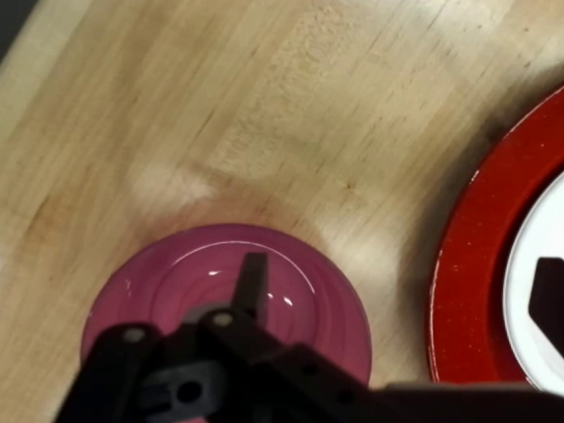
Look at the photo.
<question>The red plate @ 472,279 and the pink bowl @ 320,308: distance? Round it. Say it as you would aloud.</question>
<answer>Seven centimetres.</answer>
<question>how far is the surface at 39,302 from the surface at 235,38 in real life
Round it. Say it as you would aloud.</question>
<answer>Fifteen centimetres.</answer>
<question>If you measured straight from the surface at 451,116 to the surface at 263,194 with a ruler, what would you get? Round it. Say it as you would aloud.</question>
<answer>Ten centimetres.</answer>
